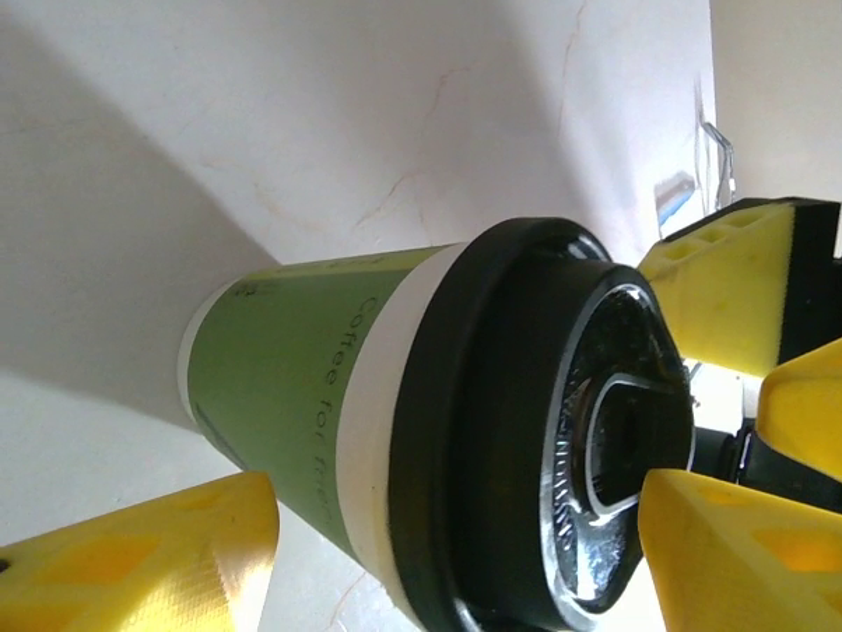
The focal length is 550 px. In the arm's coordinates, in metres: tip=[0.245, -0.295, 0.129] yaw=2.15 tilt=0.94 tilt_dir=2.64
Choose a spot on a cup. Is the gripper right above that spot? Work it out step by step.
Cup: pixel (320, 381)
Where the gripper would land: (457, 500)
Gap right in the picture ≈ -0.007 m
Gap up in the picture ≈ 0.019 m
Picture right, in the arm's axes = (cos(yaw), sin(yaw)) = (cos(2.15), sin(2.15)) = (-0.547, 0.837)
Picture up, in the arm's axes = (-sin(yaw), cos(yaw)) = (-0.837, -0.547)
Move = gap right × picture right + gap up × picture up = -0.007 × (-0.547, 0.837) + 0.019 × (-0.837, -0.547) = (-0.012, -0.016) m
New position = tip + move = (0.245, -0.295) + (-0.012, -0.016) = (0.233, -0.311) m
Length of the move = √((-0.012)² + (-0.016)²) = 0.02000 m
Lined up (within 0.02 m)? 0.02000 ≥ 0.02, so no
